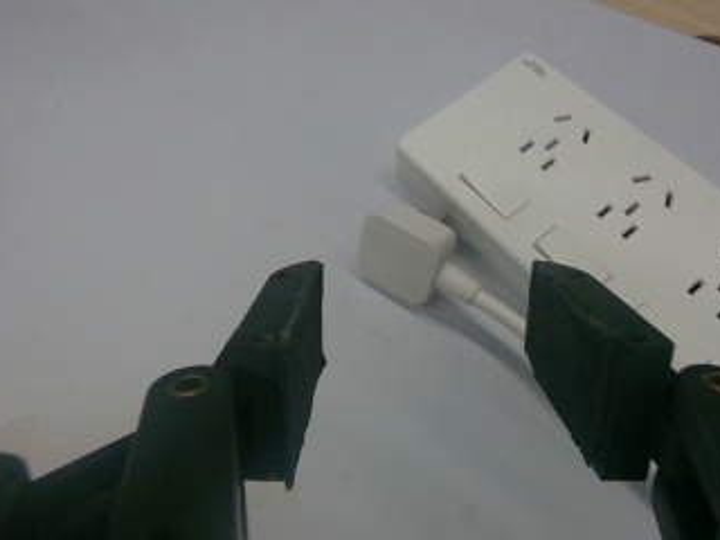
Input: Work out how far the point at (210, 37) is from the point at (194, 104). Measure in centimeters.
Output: roughly 5.6 cm
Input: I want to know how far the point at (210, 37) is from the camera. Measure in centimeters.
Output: I'd say 30.7 cm.
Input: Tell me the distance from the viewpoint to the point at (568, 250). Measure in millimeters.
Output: I'd estimate 190 mm.
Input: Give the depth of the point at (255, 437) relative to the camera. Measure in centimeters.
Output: It's 7.5 cm away.
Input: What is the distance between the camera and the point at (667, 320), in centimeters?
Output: Depth: 17.3 cm.
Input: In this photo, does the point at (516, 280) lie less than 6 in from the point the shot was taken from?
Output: No
